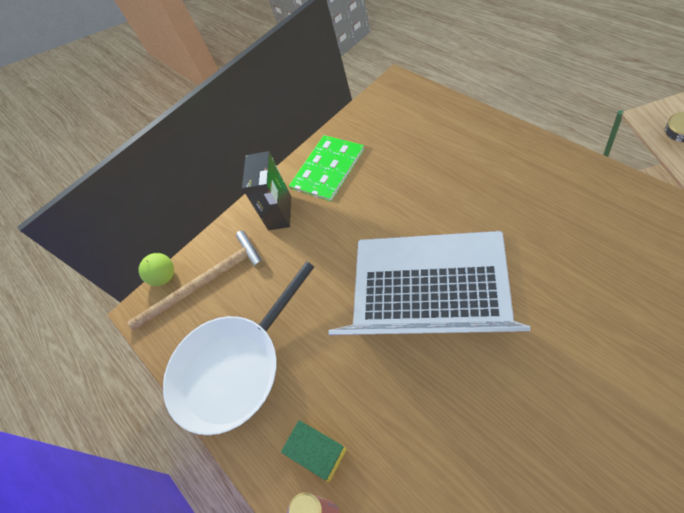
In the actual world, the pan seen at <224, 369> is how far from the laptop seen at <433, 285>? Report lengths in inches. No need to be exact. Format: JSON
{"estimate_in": 18}

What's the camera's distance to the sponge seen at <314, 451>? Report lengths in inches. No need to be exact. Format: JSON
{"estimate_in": 33}

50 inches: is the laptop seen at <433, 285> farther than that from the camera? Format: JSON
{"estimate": false}

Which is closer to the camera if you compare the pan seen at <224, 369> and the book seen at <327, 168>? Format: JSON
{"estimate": "pan"}

